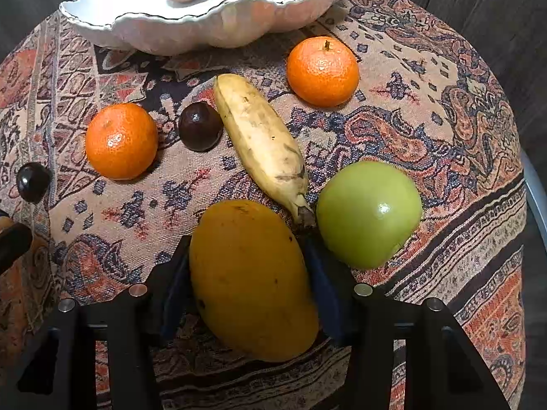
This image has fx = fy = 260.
<question>How much distance separates the camera from the banana seen at (x=262, y=141)?</question>
<answer>It's about 12.4 cm away.</answer>
<question>Which is farther from the spot the photo was taken from, the mandarin seen at (x=122, y=141) or the green apple seen at (x=369, y=213)?</question>
<answer>The mandarin is farther.</answer>
<question>How wide is the banana seen at (x=262, y=141), for grasping purposes?</question>
<answer>2.9 cm wide.</answer>
<question>Tell me which of the white scalloped bowl seen at (x=204, y=25) and the yellow mango seen at (x=252, y=280) sits nearer to the lens.</question>
<answer>The yellow mango, I think.</answer>
<question>What's the distance between the yellow mango seen at (x=252, y=280) and the banana seen at (x=262, y=141)?</question>
<answer>The distance is about 6.6 cm.</answer>
